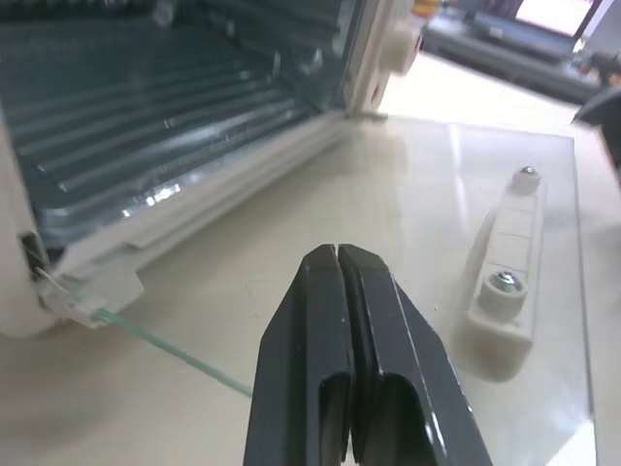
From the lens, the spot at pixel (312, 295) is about 7 cm away.
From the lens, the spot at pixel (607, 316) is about 22 cm away.
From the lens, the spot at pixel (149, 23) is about 32 cm away.
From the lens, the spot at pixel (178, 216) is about 17 cm away.
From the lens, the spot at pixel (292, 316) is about 7 cm away.
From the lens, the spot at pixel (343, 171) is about 28 cm away.
